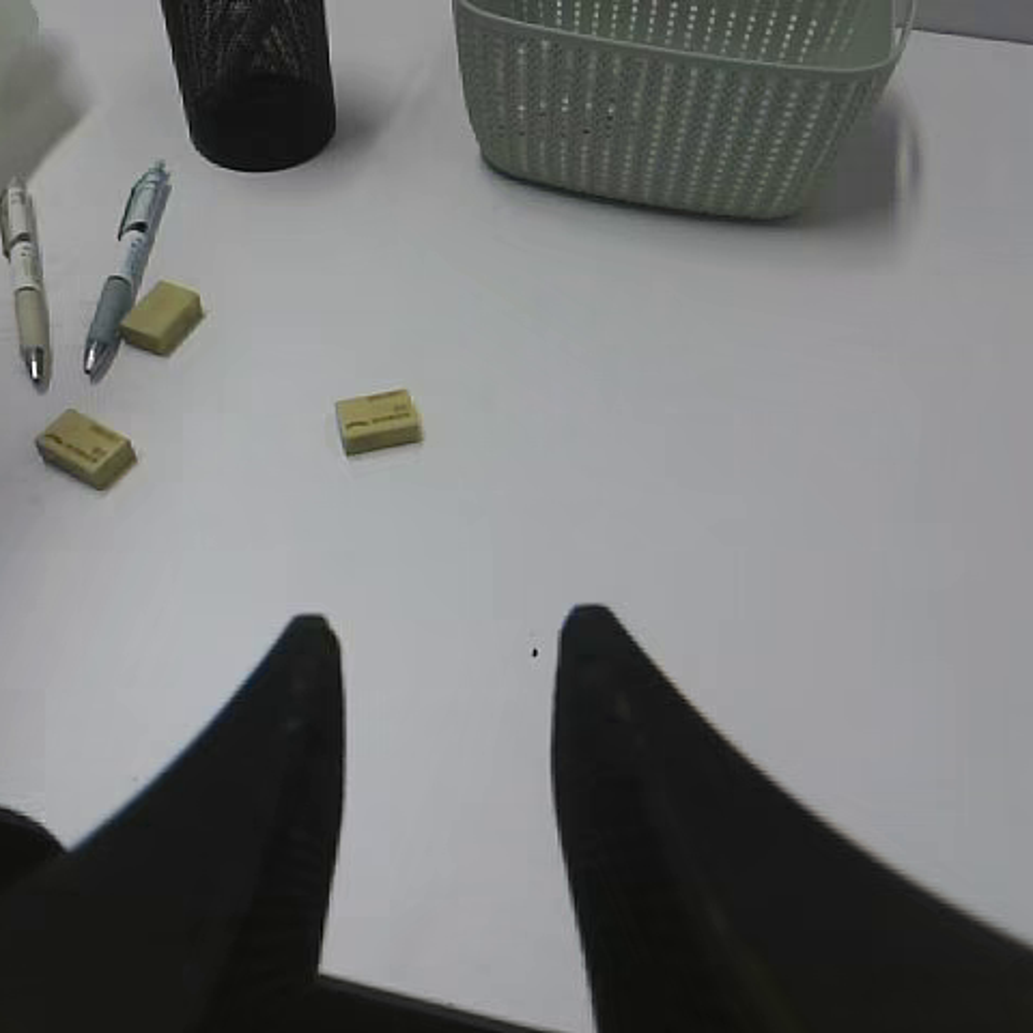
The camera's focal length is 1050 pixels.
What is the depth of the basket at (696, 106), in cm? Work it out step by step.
Physical span ≈ 18.1 cm
Edge pixels: (468, 109), (870, 109)
Span in the image = 870 − 468 = 402 px
Distance = focal length × physical span ÷ span in the image = 1050 × 18.1 ÷ 402 = 47.3 cm
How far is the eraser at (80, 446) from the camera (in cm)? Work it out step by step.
Physical span ≈ 3.5 cm
Edge pixels: (48, 429), (125, 471)
Span in the image = √((125 − 48)² + (471 − 429)²) = 88 px
Distance = focal length × physical span ÷ span in the image = 1050 × 3.5 ÷ 88 = 41.8 cm
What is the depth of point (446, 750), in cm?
34.9
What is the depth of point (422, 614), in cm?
38.0
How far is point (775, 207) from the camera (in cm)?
50.4
